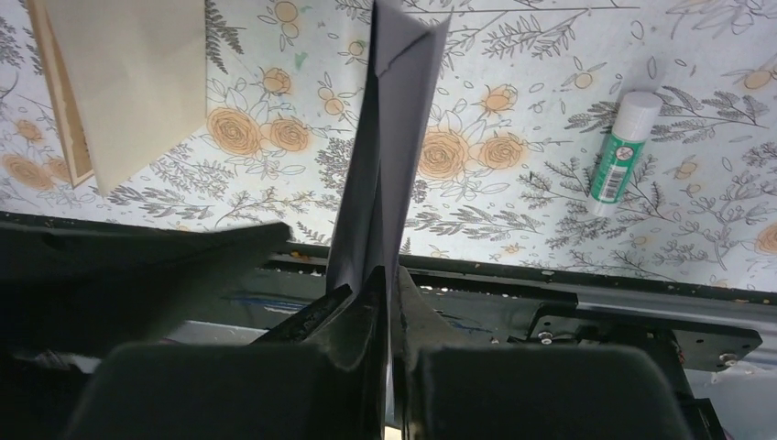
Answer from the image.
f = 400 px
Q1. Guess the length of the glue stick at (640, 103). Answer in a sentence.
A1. Physically, the glue stick at (640, 103) is about 8.3 cm in length.

